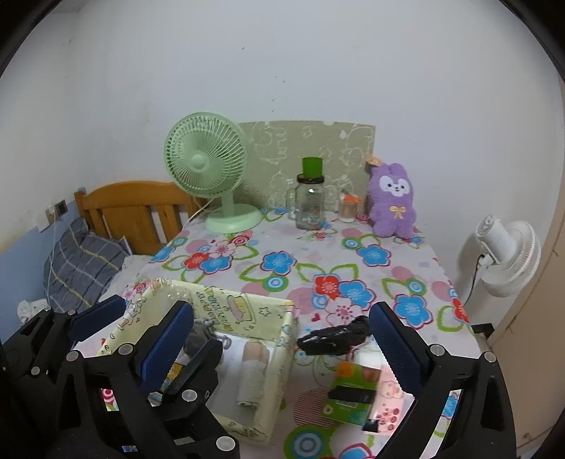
What's the depth to the point at [353, 130]?
=> About 0.554 m.
What's the depth to the point at [254, 347]?
=> About 0.265 m.
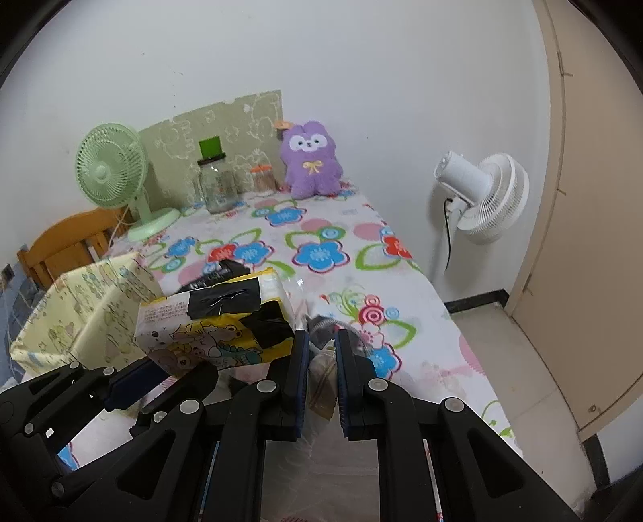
What's the depth to the point at [473, 151]?
=> About 0.661 m.
What's the depth to the point at [370, 321]?
=> About 0.249 m.
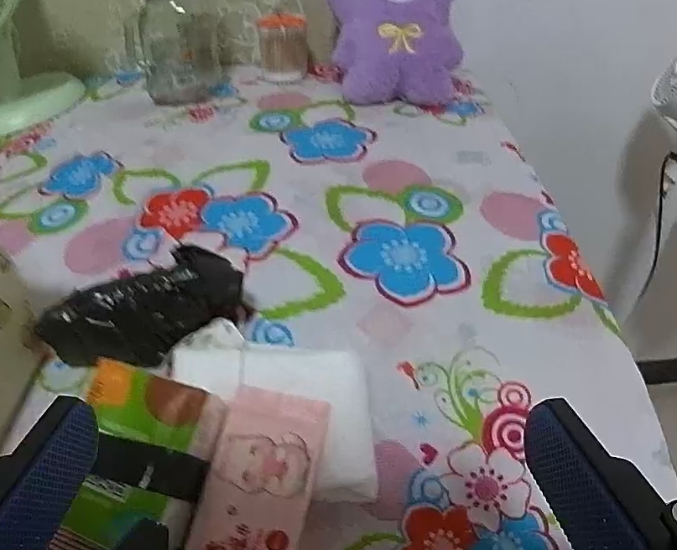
What's the depth to the point at [466, 501]?
=> About 0.199 m.
What's the depth to the point at [223, 33]?
=> About 0.612 m.
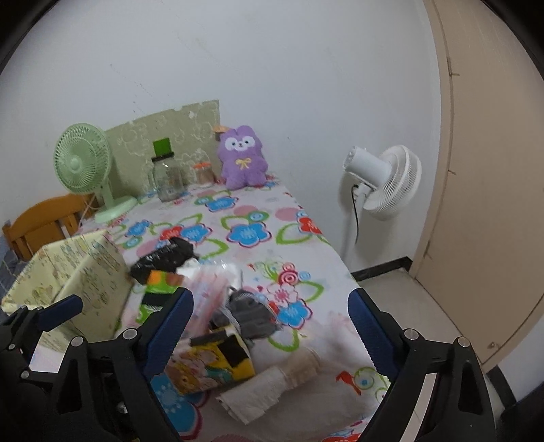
What's the depth to the point at [205, 344]?
=> About 0.147 m.
What's the depth to the point at [117, 149]?
=> About 0.572 m.
